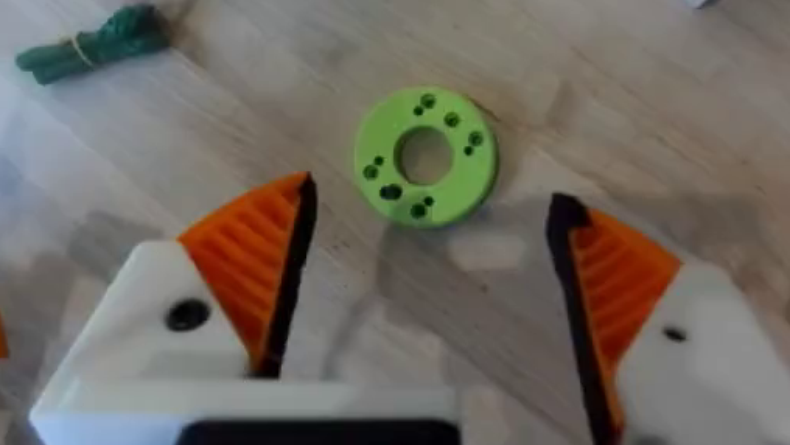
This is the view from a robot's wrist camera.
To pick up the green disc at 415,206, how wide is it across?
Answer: 8.7 cm
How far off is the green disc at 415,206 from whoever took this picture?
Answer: 35.2 cm
